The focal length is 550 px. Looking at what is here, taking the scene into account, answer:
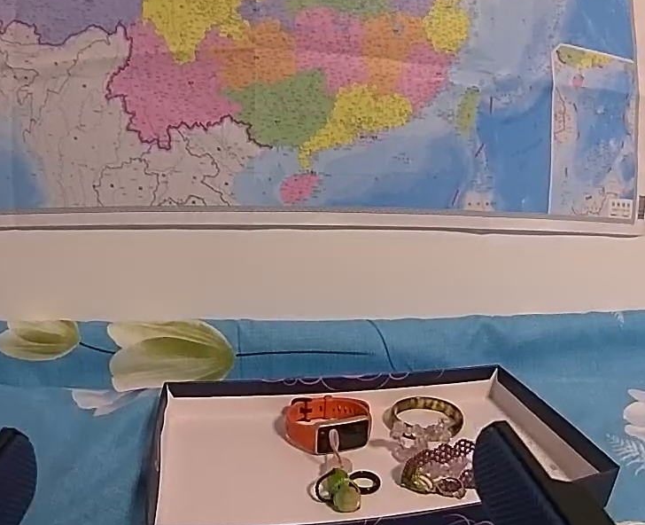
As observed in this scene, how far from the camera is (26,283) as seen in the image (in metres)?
0.495

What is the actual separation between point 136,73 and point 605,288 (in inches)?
22.67

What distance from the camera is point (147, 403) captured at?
42.3cm

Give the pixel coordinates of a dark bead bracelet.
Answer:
(435, 468)

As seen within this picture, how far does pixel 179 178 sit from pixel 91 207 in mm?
91

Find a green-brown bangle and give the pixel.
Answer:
(428, 413)

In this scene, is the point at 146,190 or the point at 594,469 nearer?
the point at 594,469

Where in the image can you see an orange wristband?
(327, 420)

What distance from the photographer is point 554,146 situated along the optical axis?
557 mm

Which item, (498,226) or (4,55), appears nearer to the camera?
(4,55)

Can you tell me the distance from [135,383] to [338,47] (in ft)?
1.255

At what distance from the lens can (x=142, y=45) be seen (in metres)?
0.472

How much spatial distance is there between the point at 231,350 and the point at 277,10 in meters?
0.332

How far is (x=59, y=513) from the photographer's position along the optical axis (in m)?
0.282

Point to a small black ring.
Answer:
(370, 482)

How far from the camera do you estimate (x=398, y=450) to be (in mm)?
383

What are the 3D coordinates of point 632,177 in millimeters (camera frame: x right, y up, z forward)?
(379, 103, 581)

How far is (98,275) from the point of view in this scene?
50.7 centimetres

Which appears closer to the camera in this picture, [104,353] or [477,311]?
[104,353]

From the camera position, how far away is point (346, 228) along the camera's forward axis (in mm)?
538

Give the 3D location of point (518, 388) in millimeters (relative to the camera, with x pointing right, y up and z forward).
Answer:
(172, -107, 442)
